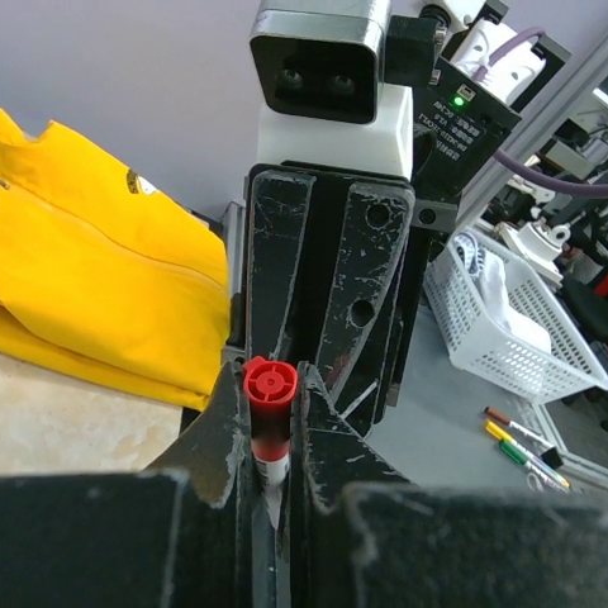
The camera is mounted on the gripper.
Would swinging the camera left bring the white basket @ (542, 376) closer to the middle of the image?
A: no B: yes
A
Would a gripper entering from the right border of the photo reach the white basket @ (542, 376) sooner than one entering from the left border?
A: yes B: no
A
